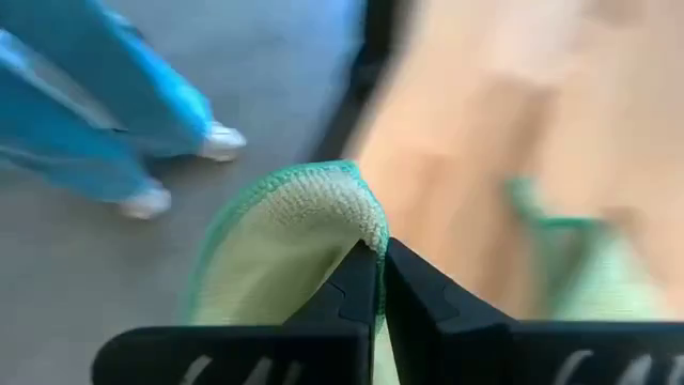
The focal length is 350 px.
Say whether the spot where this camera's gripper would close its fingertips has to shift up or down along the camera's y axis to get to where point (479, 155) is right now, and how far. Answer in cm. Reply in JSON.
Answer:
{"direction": "up", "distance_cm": 3.9}

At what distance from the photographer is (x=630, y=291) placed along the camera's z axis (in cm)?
17.0

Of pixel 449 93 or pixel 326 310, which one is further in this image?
pixel 449 93

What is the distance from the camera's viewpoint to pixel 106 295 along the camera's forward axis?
749 millimetres

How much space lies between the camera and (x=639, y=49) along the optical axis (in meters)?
0.220

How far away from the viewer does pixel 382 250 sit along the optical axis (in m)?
0.094

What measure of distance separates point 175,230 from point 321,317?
0.828 meters

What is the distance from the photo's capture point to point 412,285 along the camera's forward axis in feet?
0.239

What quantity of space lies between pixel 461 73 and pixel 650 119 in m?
0.115

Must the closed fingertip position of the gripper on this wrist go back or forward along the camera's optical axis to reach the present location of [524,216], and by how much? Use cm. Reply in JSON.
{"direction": "forward", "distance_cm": 7.1}

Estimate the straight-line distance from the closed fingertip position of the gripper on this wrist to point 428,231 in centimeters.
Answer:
7.2

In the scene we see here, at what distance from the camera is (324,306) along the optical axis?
6.4cm

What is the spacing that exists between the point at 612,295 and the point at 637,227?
1.66 inches

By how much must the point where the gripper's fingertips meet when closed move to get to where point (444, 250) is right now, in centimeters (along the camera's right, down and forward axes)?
(3.8, 1.0, 6.3)

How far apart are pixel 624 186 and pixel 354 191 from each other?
0.175 m

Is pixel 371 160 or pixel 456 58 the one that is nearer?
pixel 371 160

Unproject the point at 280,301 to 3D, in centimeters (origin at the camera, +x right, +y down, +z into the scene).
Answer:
(-2.2, 3.5, 11.2)

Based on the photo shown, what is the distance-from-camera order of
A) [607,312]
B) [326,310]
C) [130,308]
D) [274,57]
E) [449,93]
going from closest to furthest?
[326,310], [607,312], [449,93], [130,308], [274,57]

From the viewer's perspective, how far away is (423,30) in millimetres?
215

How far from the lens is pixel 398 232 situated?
174mm

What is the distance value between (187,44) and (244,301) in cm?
96.8

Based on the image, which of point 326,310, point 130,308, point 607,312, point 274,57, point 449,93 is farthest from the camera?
point 274,57

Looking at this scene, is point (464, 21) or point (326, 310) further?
point (464, 21)

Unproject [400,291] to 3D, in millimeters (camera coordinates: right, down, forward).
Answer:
(12, 22, 79)

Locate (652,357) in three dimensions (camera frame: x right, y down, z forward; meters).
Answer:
(0.031, 0.017, 0.035)

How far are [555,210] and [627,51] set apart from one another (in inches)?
4.96

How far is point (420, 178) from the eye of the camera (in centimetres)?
18.4
